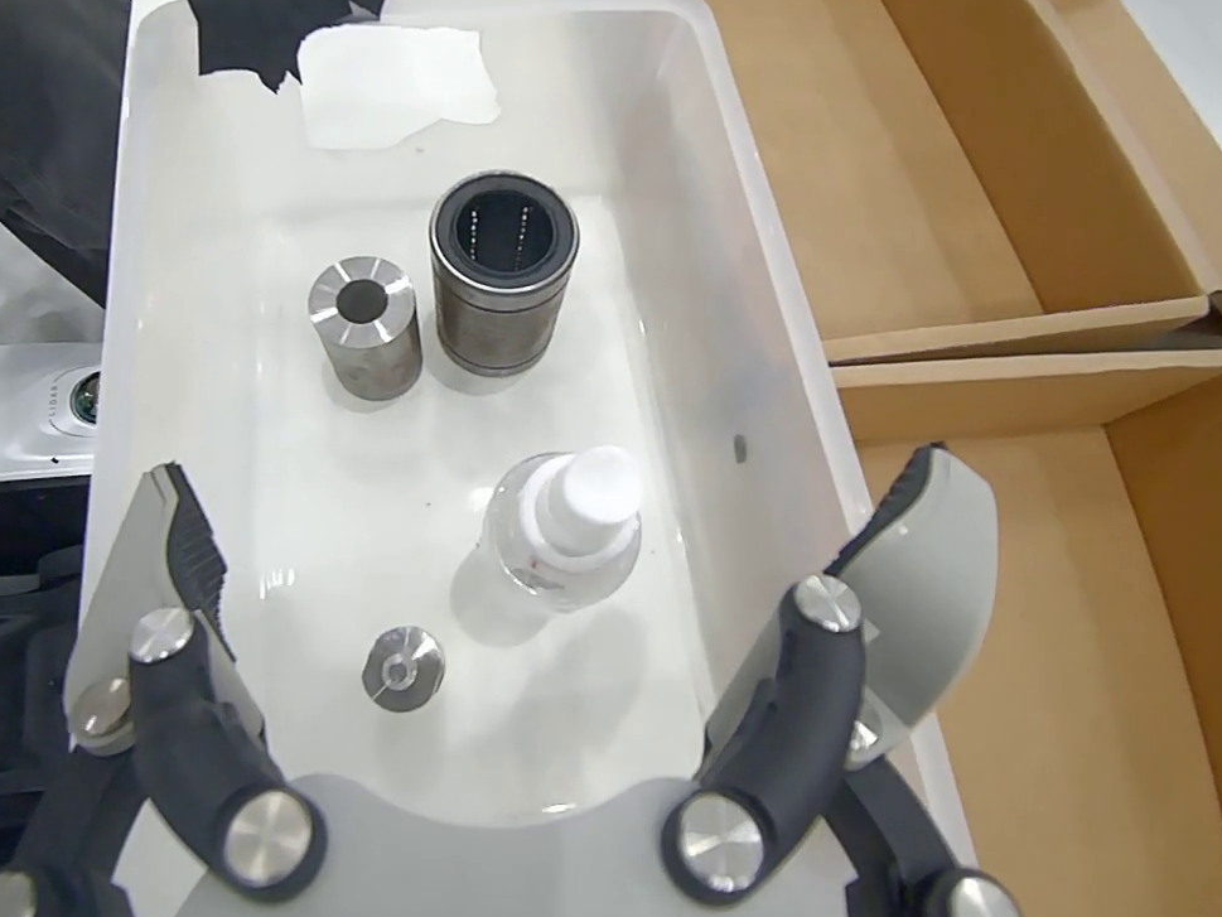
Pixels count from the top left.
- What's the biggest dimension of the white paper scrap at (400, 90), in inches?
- Estimated 2.8 in.
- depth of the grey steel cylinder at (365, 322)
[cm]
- Maybe 21.3 cm.
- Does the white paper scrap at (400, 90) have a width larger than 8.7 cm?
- no
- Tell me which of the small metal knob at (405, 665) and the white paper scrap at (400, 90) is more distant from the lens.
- The white paper scrap lies farther out.
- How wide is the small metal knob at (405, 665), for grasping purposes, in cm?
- 2.4 cm, roughly.
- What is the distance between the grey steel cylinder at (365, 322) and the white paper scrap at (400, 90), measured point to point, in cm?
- Approximately 9.7 cm.
